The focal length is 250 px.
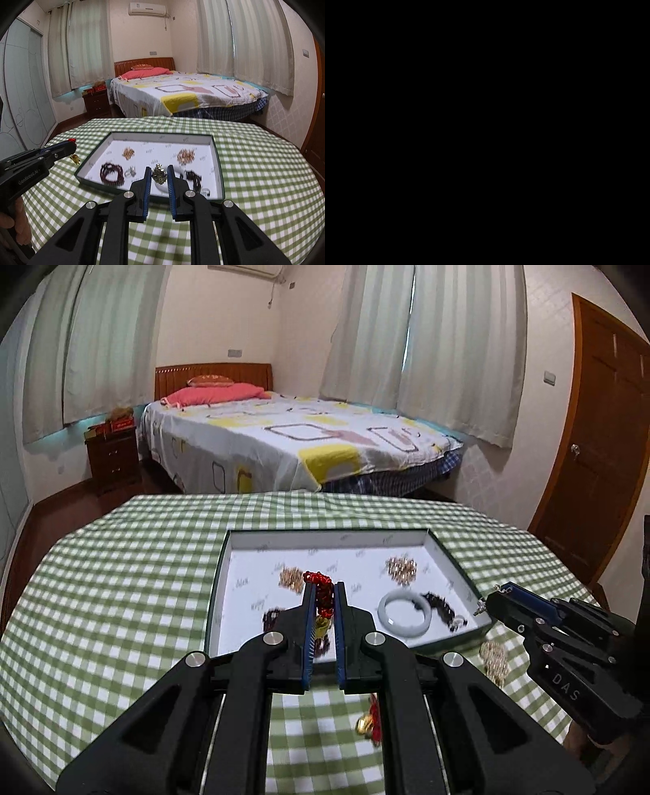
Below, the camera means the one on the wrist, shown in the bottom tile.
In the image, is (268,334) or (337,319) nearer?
(337,319)

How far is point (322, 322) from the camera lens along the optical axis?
71.96 inches

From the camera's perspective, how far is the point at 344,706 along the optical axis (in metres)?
0.189

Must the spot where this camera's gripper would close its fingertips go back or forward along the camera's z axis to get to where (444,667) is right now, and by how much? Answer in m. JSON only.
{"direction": "back", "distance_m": 0.070}

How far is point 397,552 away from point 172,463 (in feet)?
4.405

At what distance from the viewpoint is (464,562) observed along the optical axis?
0.398m

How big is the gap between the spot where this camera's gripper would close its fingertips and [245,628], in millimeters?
165

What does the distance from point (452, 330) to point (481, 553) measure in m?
1.648

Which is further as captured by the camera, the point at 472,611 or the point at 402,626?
the point at 472,611

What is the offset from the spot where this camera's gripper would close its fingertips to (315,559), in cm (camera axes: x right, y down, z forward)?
(-1.4, 1.1, 23.2)

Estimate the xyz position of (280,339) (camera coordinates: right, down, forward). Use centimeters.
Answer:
(-51.0, -213.7, 223.1)

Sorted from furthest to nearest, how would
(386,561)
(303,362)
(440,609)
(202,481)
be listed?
1. (303,362)
2. (202,481)
3. (386,561)
4. (440,609)

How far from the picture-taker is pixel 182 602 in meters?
0.263

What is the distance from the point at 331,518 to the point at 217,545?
0.663 ft

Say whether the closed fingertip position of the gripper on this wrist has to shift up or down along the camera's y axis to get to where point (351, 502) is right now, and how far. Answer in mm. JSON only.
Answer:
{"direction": "up", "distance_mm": 94}

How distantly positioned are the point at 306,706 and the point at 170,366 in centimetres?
259.2

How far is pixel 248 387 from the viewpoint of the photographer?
1.959 meters

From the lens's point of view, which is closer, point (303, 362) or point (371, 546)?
point (371, 546)

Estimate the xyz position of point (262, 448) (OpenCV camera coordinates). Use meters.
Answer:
(-0.169, -0.215, 0.638)

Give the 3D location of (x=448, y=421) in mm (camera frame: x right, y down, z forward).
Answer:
(834, -725, 1441)

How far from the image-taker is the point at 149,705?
1.63 inches

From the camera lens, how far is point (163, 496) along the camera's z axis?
523mm

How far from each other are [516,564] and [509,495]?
4.488 feet

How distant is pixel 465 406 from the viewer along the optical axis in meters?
1.330

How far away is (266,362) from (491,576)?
303.4 centimetres

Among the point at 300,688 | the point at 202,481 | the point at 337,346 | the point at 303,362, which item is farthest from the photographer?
the point at 303,362

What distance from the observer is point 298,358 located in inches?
86.34
